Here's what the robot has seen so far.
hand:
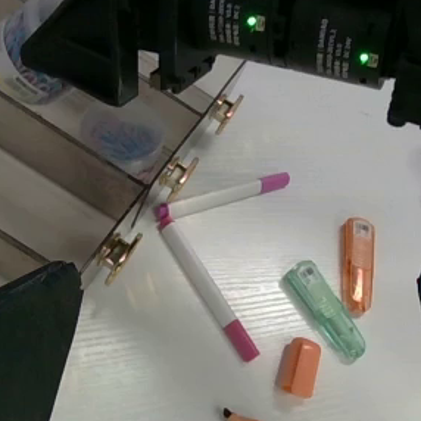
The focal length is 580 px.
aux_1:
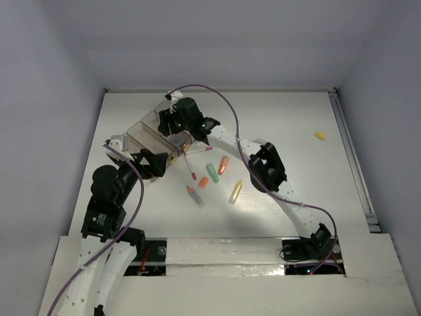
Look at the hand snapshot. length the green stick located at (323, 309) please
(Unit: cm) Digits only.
8.5
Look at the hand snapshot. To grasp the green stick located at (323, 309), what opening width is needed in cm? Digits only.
2.9
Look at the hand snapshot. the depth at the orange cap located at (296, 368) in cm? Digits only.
40.9
